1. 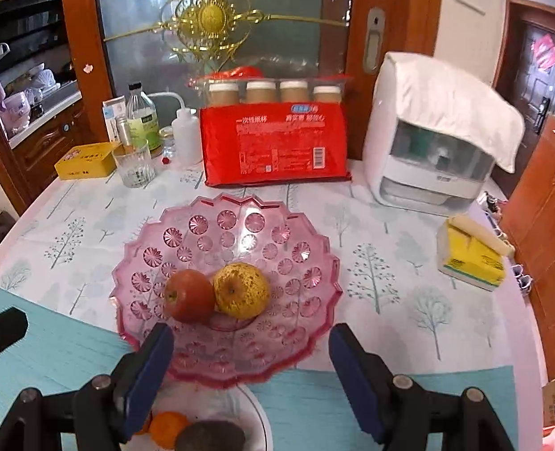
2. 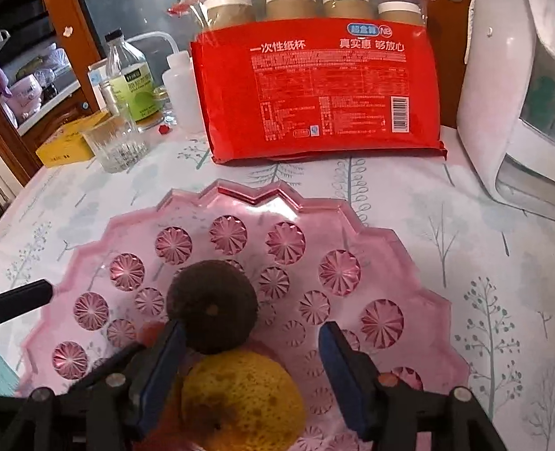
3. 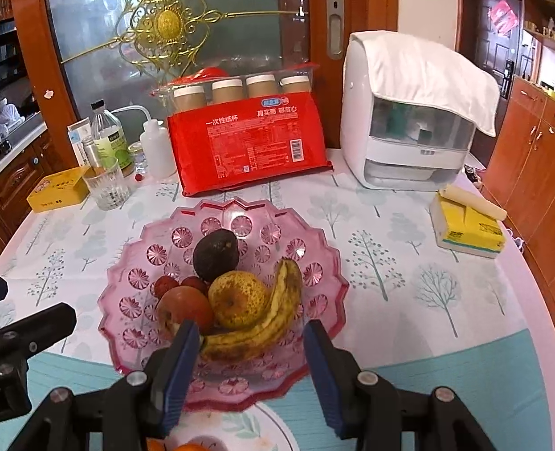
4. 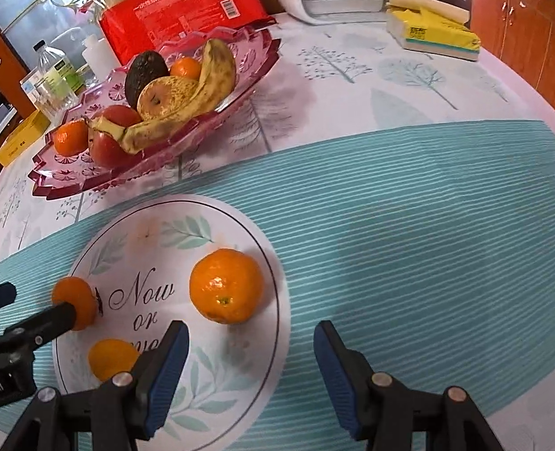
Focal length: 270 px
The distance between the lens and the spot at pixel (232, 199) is 7.9 inches.
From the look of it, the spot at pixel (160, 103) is 8.5 inches from the camera.
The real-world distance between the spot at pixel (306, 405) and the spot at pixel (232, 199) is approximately 5.8 inches.
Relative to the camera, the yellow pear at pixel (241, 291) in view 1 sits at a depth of 11.9 inches.
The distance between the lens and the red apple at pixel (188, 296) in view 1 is 11.1 inches.
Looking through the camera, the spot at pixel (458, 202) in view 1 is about 19.0 inches away.
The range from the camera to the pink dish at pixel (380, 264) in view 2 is 6.0 inches.
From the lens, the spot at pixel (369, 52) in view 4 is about 12.2 inches away.
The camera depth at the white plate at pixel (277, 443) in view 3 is 8.2 inches.
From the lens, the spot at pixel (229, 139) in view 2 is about 11.2 inches away.
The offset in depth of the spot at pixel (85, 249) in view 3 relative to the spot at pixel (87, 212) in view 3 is -3.2 inches.
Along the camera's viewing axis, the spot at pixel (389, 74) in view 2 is 9.5 inches out.
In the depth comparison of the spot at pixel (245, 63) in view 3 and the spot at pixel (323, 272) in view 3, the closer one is the spot at pixel (323, 272) in view 3.
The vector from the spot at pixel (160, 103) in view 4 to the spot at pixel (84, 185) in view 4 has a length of 4.7 inches.
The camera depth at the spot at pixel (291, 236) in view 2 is 7.4 inches.
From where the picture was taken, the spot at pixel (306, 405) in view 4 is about 4.7 inches away.
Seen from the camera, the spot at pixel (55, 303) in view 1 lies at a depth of 12.3 inches.
